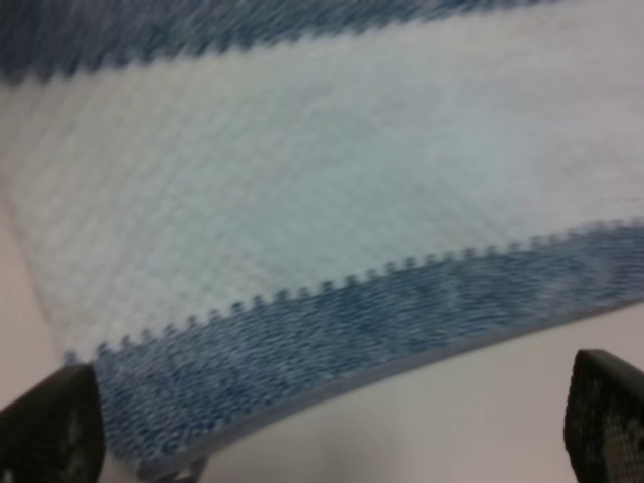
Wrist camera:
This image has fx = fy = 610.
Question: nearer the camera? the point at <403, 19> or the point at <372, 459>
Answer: point at <403, 19>

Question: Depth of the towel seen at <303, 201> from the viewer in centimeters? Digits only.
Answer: 22.1

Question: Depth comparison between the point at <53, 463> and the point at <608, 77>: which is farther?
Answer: point at <608, 77>

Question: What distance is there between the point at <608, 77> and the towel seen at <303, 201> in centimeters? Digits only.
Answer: 13.4

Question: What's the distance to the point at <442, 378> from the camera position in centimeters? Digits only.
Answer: 26.1

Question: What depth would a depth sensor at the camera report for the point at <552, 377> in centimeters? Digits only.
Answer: 27.4

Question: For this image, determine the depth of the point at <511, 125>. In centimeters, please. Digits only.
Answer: 23.6

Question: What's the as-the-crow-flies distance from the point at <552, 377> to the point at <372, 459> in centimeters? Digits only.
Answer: 8.8

